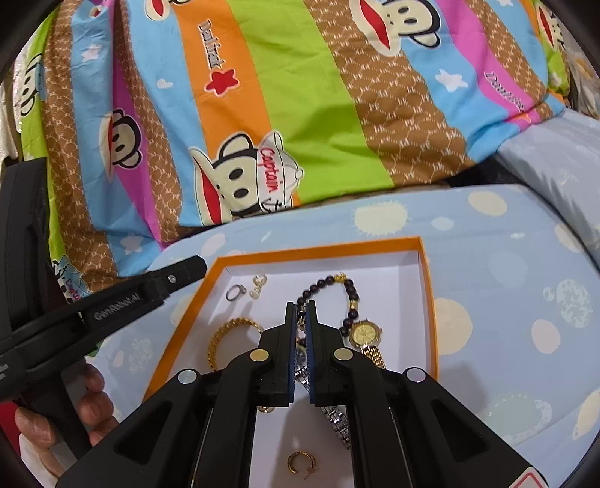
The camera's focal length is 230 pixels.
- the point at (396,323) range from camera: 15.4 centimetres
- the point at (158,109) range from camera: 35.6 centimetres
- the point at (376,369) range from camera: 6.8 centimetres
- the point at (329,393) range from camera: 6.4 centimetres
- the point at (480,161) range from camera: 24.8 centimetres
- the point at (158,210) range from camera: 48.0 centimetres
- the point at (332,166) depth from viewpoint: 36.6 centimetres
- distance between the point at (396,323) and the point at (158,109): 55.5 centimetres
